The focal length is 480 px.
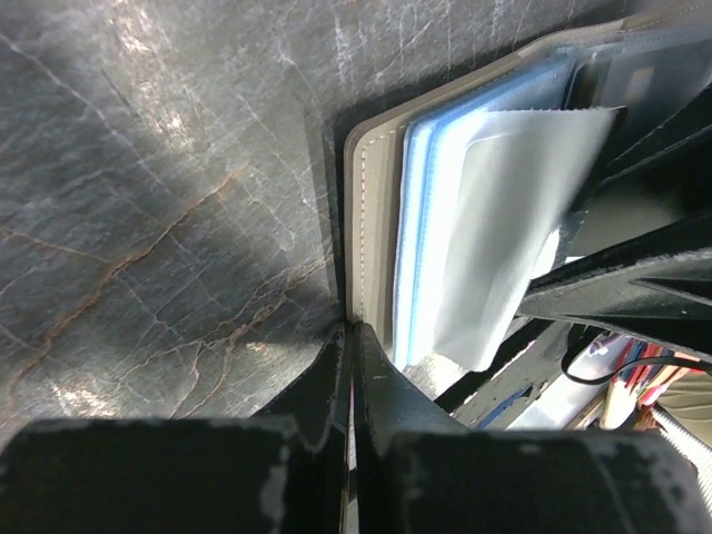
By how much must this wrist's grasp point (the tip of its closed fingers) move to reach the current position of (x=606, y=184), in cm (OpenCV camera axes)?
(8.3, -4.6, 0.5)

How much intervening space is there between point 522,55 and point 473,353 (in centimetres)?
9.7

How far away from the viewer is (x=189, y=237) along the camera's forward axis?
0.096 metres

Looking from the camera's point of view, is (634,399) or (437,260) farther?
(634,399)

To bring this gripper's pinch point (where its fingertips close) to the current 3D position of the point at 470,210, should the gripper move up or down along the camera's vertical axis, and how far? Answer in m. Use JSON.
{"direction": "up", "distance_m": 0.035}

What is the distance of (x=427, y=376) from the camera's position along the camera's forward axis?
0.736ft

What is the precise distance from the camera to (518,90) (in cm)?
12.6

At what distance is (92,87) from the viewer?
0.070 meters

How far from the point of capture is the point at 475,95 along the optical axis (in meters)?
0.120

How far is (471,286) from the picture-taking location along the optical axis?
0.158 m

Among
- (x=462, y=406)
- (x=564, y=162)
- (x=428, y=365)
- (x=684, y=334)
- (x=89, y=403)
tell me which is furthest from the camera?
(x=462, y=406)

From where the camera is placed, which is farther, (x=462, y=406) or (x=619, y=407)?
(x=619, y=407)

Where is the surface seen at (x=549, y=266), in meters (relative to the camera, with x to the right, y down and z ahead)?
(0.068, 0.000, 0.170)

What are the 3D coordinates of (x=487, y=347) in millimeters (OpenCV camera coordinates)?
(46, 28, 169)

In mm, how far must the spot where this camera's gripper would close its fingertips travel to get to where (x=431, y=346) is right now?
39

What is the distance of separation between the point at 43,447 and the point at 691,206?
0.604 feet

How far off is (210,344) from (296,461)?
0.084 metres

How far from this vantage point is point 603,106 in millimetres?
151

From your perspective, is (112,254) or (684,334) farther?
(684,334)

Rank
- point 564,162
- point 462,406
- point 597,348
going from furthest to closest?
point 597,348 > point 462,406 > point 564,162

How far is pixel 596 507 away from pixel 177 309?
0.092 m

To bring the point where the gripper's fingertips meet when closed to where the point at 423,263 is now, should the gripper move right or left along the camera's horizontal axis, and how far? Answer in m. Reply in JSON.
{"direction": "right", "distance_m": 0.021}

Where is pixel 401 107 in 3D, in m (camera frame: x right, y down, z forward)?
(0.010, -0.037, 0.112)

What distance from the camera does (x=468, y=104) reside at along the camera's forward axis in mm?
117

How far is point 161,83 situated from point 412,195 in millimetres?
65

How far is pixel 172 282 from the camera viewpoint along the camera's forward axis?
0.099 m
